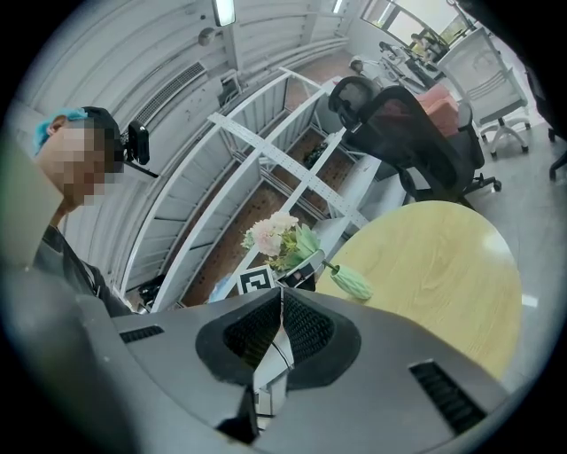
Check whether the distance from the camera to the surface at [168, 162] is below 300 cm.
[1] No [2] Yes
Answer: 2
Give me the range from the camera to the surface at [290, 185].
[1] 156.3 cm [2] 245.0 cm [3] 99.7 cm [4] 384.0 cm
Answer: 1
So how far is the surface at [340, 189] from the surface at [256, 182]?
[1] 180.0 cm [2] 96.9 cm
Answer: 2
